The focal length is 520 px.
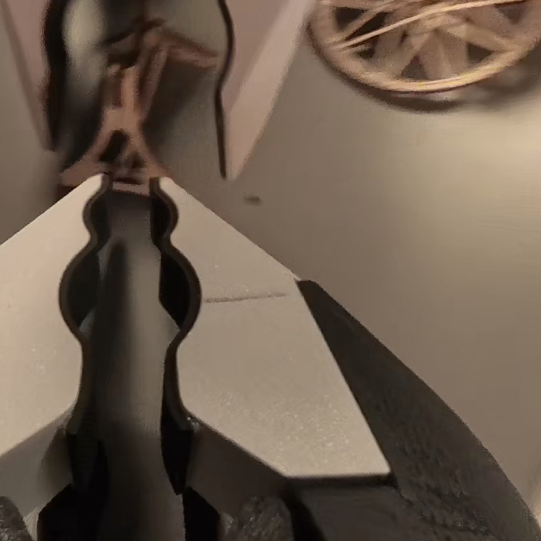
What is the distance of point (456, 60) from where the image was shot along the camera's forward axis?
0.611 feet

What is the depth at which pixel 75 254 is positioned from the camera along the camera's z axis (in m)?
0.10

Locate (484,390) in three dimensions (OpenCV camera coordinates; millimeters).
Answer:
(53, 30, 160)

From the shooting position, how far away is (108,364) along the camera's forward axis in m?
0.15

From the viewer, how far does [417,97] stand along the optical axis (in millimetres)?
185

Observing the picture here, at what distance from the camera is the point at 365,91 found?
0.18 m

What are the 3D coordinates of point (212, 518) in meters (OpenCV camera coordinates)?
(-0.017, 0.063, 0.141)

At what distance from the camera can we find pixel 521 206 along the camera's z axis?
0.583 feet

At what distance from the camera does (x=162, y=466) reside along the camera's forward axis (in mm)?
143

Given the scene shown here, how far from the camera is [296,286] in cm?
9.9

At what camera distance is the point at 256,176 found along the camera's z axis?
0.559 feet
